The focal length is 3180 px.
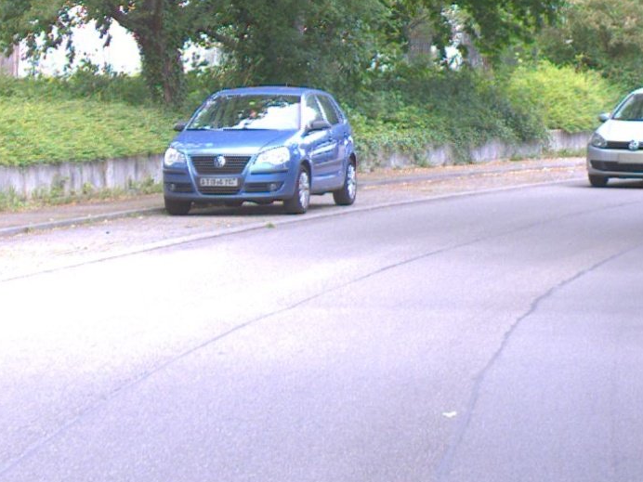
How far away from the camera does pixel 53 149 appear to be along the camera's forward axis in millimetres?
37369

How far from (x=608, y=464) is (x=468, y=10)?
152 ft

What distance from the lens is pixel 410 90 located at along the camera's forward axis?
52.6m

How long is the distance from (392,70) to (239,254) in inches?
885

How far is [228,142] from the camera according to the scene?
3665 cm

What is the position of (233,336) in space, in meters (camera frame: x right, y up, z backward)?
(-0.54, -0.59, -19.66)

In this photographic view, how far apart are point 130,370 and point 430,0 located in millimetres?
41125

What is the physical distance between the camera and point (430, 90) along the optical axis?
2087 inches

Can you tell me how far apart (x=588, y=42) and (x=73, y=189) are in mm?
29379

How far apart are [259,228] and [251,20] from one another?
1623 cm

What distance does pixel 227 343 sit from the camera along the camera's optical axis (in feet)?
63.4

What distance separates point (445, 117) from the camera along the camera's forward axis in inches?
2094

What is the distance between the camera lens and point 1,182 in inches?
1403

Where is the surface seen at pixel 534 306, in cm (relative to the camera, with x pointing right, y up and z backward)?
(154, -46, -2308)

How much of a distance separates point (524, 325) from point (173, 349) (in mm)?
2945

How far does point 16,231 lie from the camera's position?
103ft

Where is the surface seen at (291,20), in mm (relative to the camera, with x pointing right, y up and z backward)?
(-451, 3309, -48032)

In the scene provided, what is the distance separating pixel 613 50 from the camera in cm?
6486
